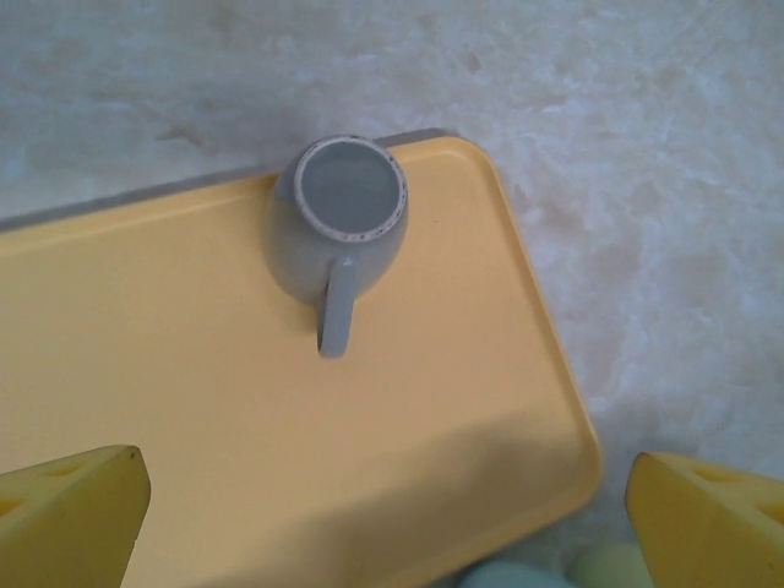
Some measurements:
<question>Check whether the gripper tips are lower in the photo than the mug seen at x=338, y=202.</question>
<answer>Yes</answer>
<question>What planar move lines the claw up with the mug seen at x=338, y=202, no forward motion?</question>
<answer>2.2 cm to the left and 1.4 cm up</answer>
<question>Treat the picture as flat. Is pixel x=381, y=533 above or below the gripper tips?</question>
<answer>Below</answer>
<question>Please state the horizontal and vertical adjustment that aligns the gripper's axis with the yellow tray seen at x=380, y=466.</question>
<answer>0.4 cm to the left and 15.5 cm down</answer>
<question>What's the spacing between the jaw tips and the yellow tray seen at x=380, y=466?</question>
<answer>Approximately 21.9 cm</answer>
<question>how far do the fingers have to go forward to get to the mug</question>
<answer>Approximately 14.7 cm</answer>
